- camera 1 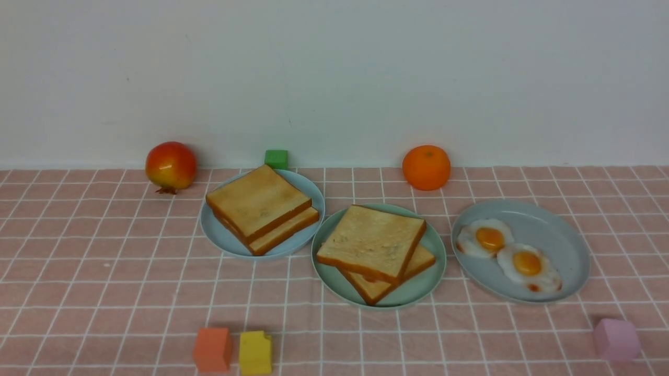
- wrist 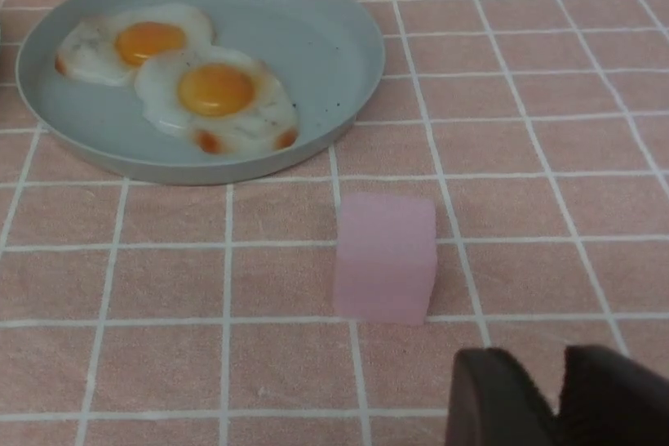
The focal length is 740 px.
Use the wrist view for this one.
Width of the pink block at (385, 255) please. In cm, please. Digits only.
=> 3.6
